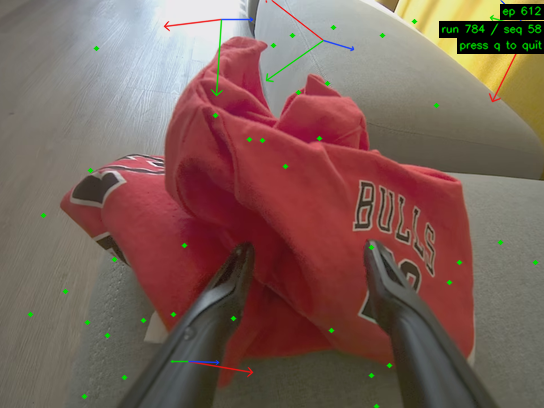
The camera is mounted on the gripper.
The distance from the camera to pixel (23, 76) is 0.950 m.
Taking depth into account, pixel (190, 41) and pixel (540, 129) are 1.411 m apart.
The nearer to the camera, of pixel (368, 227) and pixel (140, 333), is pixel (368, 227).
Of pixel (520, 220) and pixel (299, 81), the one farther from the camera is pixel (299, 81).
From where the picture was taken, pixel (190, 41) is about 1.373 m away.
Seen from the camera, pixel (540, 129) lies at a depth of 0.569 m.
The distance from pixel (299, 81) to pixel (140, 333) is 0.537 m.
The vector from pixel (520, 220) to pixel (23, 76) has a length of 1.315 m.
